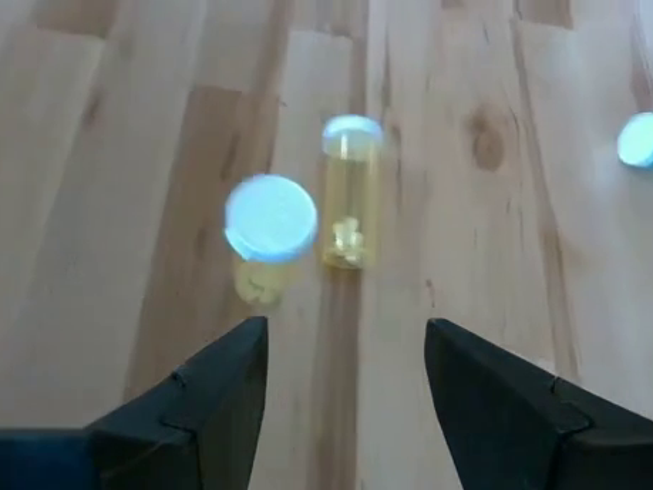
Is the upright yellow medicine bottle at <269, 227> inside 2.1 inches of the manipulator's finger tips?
yes
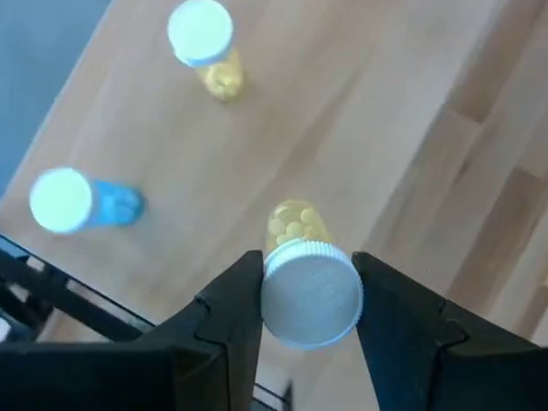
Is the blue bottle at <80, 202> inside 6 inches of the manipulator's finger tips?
yes
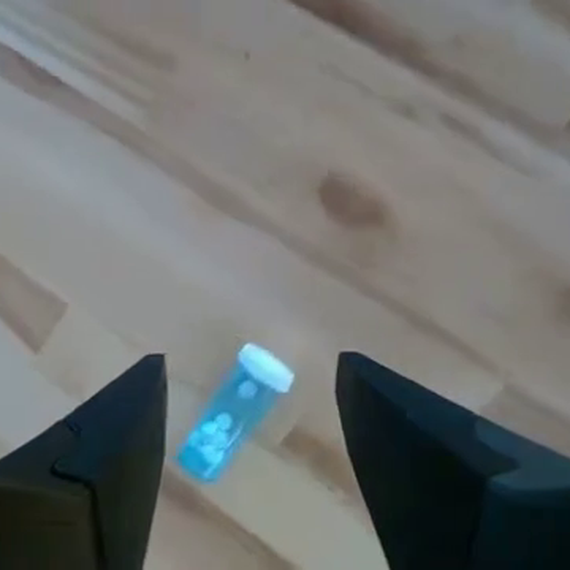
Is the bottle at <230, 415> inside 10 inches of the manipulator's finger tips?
yes
